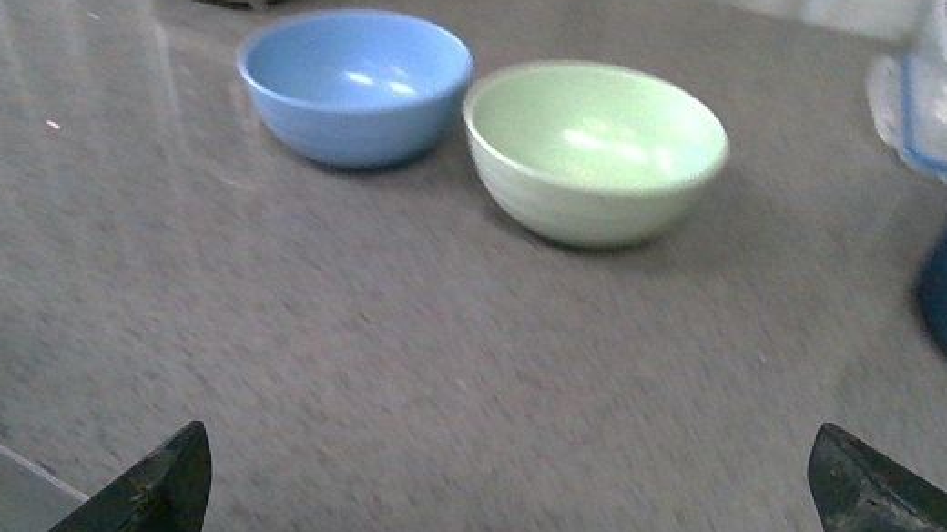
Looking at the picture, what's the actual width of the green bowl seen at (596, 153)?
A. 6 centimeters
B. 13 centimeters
B
